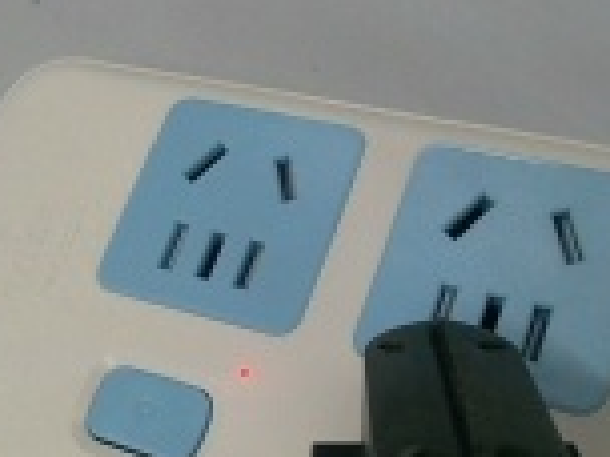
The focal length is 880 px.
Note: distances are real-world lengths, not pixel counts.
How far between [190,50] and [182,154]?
0.055 m

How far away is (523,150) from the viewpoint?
124mm

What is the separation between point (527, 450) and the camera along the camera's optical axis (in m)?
0.073

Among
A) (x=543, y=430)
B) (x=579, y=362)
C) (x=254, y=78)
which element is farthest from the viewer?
(x=254, y=78)

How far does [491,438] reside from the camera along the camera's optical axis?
74mm

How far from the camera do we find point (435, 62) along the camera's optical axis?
0.169m

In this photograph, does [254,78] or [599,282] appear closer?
[599,282]

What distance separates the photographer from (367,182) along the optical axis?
12.8 cm

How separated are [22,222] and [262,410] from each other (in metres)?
0.053

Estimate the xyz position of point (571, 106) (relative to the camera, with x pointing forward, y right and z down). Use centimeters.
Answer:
(15.7, 4.8, -2.2)

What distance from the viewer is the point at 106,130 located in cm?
14.5

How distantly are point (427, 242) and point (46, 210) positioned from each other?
62 millimetres

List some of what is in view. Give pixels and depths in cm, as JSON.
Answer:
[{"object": "small red light", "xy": [246, 374], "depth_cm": 11.9}]

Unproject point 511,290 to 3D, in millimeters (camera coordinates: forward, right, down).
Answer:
(114, 27, 8)

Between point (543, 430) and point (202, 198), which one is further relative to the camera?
point (202, 198)

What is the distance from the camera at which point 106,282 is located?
0.132 m

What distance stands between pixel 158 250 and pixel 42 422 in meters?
0.030

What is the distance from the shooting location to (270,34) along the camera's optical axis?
18.3cm
